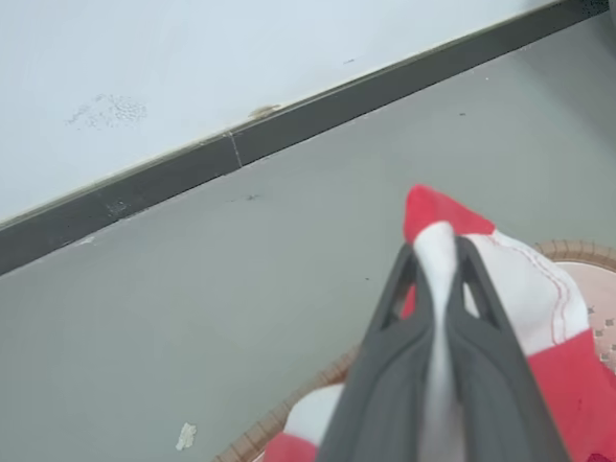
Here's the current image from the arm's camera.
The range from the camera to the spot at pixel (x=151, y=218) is 436 mm.
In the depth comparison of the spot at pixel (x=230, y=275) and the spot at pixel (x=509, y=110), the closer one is the spot at pixel (x=230, y=275).
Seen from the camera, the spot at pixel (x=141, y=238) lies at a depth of 429 mm.
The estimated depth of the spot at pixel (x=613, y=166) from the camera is 431 mm.
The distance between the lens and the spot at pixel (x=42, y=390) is 381 mm.
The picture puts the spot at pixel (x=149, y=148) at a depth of 439 mm.
